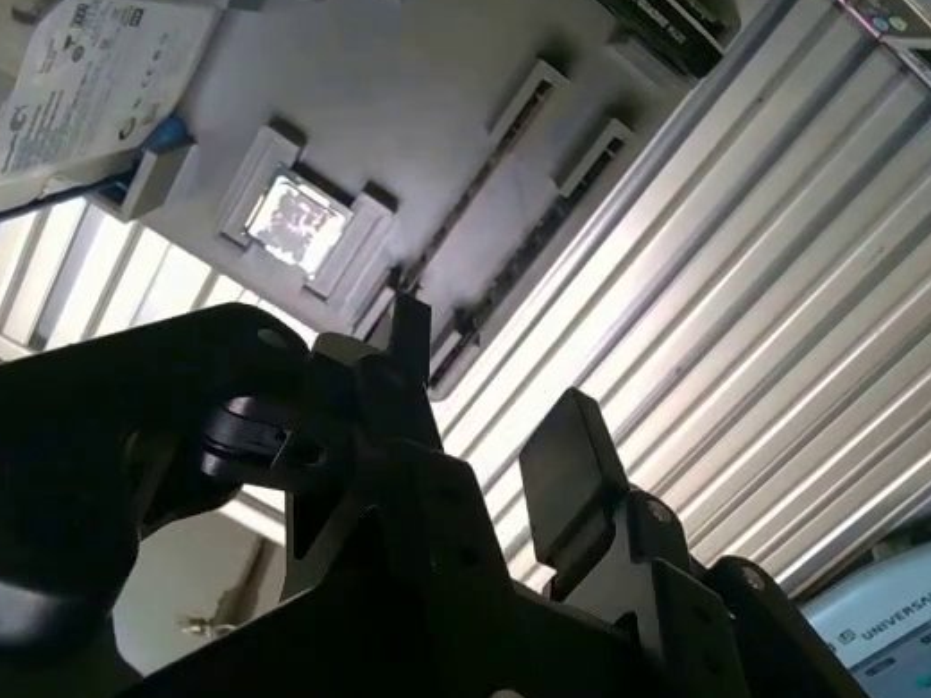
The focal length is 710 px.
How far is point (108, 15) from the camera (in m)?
0.20
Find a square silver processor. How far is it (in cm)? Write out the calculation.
Position in the image: (298, 224)
Edges: (261, 200), (333, 247)
Apparent size = sqrt((333 - 261)**2 + (247 - 200)**2) = 86 px
Actual size ~ 3.6 cm
Depth = focal length * actual size / apparent size = 710 * 3.6 / 86 = 29.7 cm
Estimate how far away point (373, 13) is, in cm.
27.6
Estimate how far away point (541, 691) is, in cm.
6.9
